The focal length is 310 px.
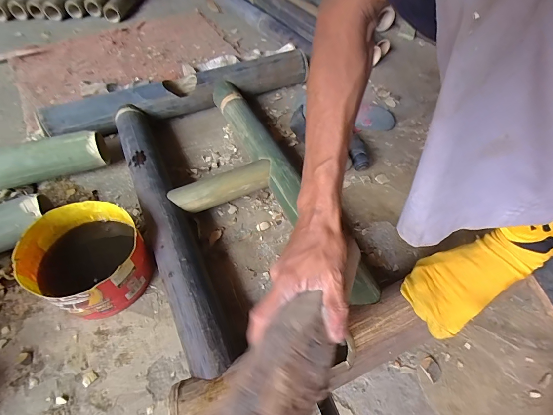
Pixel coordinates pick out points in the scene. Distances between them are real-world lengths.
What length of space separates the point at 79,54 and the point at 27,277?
2.472 feet

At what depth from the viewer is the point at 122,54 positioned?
905 mm

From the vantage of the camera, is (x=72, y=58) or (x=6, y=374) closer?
(x=6, y=374)

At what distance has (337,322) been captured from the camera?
0.906ft

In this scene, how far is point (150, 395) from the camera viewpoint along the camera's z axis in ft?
1.325

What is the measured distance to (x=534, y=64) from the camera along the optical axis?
0.518 ft

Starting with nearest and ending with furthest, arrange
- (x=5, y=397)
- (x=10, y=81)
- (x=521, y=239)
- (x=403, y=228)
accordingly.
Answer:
(x=403, y=228) → (x=521, y=239) → (x=5, y=397) → (x=10, y=81)

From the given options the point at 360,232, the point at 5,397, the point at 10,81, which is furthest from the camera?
the point at 10,81

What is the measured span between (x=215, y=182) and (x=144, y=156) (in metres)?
0.147

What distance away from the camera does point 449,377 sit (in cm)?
42.6

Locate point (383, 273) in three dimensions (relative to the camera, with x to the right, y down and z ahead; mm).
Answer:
(177, 109, 514)

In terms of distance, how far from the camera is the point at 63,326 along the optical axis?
0.449 metres

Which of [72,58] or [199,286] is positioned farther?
[72,58]

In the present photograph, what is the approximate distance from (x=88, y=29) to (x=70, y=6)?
0.322 ft

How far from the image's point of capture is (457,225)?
0.307m

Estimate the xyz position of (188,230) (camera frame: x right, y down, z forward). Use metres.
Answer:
(-0.139, 0.037, 0.489)

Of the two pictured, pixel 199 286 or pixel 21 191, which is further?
pixel 21 191

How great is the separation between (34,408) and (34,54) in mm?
962

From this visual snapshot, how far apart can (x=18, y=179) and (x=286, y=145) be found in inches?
20.19

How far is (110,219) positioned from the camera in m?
0.502

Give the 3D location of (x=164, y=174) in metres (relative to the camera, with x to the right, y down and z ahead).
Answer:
(-0.205, -0.060, 0.567)

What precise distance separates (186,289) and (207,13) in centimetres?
101.4

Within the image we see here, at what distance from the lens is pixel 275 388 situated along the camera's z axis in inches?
9.41
